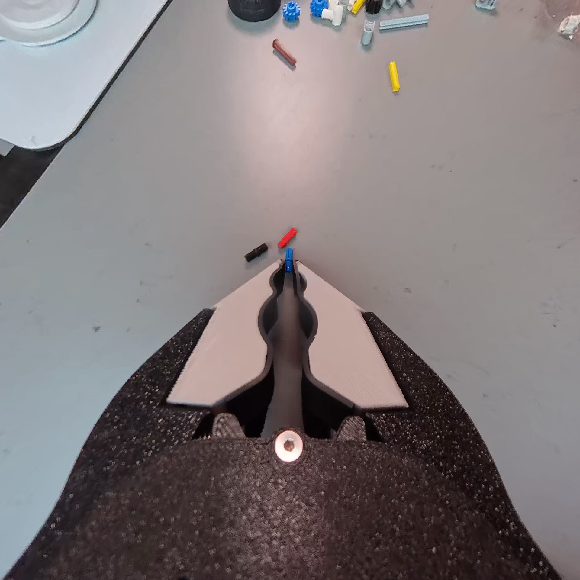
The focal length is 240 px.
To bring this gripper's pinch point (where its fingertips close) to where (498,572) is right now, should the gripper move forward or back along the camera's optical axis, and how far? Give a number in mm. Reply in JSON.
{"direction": "back", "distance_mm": 115}

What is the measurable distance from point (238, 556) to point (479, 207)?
21.0 cm

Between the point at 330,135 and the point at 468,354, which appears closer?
the point at 468,354

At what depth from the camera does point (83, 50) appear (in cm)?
18.8

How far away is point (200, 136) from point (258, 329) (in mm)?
163

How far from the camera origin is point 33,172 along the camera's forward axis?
0.565 ft

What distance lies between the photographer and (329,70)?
187mm

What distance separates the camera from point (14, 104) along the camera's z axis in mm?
179

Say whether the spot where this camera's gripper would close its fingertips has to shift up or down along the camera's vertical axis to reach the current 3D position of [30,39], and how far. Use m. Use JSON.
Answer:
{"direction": "up", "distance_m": 0.175}

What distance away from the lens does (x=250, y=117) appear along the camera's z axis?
18.0cm

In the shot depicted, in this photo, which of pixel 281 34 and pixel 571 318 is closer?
pixel 571 318

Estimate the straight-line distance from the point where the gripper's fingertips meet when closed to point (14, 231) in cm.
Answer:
18.7

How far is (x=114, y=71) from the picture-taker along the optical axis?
0.18 meters

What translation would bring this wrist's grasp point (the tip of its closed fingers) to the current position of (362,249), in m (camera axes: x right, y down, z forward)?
(0.047, -0.012, 0.007)

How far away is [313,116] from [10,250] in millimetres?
227

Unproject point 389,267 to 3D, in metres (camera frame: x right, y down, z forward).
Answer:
(0.064, -0.015, 0.157)

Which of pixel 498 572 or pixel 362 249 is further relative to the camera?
pixel 362 249

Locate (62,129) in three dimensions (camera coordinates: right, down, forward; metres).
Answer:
(-0.163, -0.115, 0.175)

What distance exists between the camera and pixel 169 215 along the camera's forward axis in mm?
165

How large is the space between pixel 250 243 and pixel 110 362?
112mm

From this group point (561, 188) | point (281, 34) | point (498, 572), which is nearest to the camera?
point (498, 572)

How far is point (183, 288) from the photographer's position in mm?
156

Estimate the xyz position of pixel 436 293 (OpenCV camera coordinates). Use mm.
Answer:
(92, 2, 154)

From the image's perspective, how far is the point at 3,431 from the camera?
0.14 metres

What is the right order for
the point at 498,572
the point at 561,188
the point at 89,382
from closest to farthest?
1. the point at 498,572
2. the point at 89,382
3. the point at 561,188

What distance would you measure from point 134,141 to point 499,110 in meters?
0.27

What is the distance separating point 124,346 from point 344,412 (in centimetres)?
14.2
